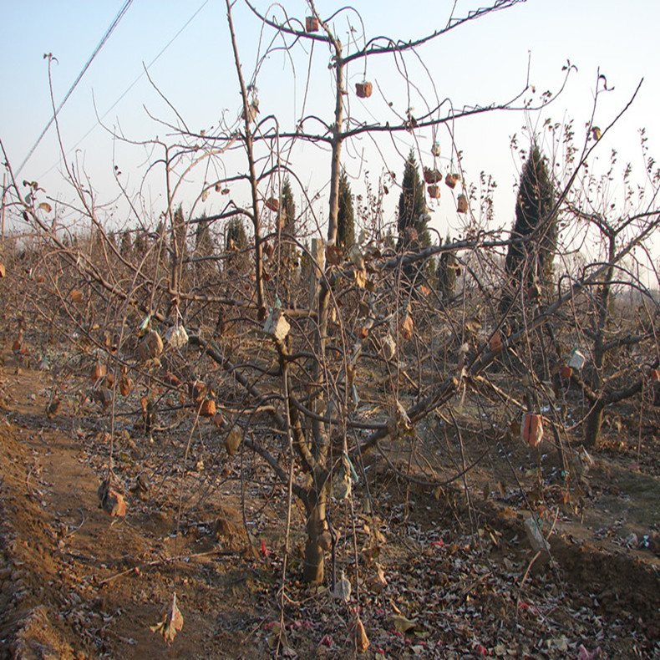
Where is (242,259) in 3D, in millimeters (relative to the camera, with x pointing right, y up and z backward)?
(-681, 550, -4219)

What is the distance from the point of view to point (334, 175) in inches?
111

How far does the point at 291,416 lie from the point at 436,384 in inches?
33.2

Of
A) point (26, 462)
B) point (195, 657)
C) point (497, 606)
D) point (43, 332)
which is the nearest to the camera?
point (195, 657)

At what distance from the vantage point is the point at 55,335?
5.32m

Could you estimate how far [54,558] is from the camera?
353 cm

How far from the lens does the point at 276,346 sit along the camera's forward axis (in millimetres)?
2541

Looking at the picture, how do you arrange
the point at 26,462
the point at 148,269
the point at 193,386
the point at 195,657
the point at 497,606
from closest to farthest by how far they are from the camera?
1. the point at 193,386
2. the point at 195,657
3. the point at 497,606
4. the point at 148,269
5. the point at 26,462

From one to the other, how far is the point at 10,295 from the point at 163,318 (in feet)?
20.2

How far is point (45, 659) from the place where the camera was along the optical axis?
237 cm

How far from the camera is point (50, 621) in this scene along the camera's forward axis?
9.05ft

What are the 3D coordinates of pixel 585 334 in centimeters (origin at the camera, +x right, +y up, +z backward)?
(237, -4, -502)

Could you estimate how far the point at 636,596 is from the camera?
3.48 metres

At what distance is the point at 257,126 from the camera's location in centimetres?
210

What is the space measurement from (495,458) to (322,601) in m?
3.78

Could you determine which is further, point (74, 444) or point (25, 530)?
point (74, 444)

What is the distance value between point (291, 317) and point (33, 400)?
668 cm

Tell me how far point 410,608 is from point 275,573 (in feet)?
3.01

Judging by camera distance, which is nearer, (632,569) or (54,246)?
(54,246)

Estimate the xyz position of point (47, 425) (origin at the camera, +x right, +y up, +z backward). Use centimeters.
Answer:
(-352, -119, -674)

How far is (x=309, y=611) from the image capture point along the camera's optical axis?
3236 millimetres

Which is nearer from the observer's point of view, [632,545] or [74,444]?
[632,545]

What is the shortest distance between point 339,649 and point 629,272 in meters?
2.38
